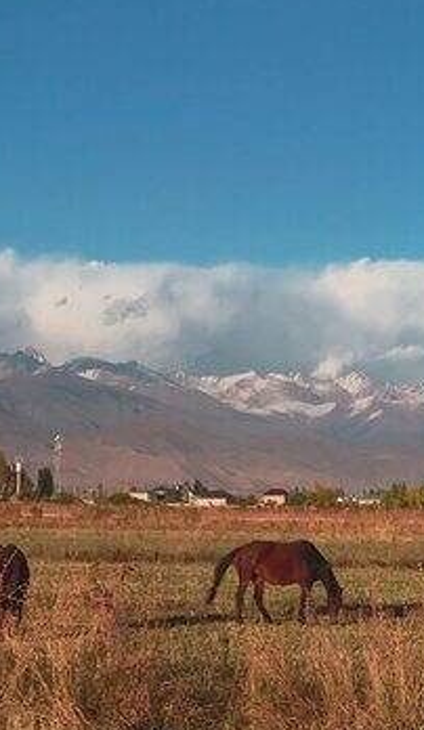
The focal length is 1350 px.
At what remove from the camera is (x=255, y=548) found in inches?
1015

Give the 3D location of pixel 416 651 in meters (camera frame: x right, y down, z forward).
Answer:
(1.93, 2.70, 12.82)

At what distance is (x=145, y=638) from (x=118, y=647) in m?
0.53

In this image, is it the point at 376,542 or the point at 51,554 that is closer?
the point at 51,554

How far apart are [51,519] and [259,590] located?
175ft

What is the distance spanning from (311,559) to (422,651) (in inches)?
489

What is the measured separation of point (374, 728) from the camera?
11.7 metres

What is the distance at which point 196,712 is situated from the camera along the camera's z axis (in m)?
12.6

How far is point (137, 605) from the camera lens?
15.0 m

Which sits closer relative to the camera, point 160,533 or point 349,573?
point 349,573

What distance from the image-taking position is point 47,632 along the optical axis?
1381 cm

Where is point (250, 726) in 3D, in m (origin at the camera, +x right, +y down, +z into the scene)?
(0.35, 3.27, 12.32)

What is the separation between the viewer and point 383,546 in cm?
5734

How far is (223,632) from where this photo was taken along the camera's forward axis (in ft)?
69.2

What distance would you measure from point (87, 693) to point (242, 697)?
1.47m

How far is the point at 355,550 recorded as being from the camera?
53.3 meters

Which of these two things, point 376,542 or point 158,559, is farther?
point 376,542

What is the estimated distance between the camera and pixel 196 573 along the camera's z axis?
3836 cm

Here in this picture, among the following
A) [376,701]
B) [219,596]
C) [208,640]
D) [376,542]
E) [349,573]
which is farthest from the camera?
[376,542]

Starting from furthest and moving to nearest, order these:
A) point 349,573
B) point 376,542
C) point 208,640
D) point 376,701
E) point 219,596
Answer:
1. point 376,542
2. point 349,573
3. point 219,596
4. point 208,640
5. point 376,701

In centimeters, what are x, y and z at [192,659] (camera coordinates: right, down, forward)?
(-20, 302, 1398)

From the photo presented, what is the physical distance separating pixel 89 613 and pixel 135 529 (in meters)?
55.7

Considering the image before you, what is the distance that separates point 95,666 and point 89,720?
27.6 inches
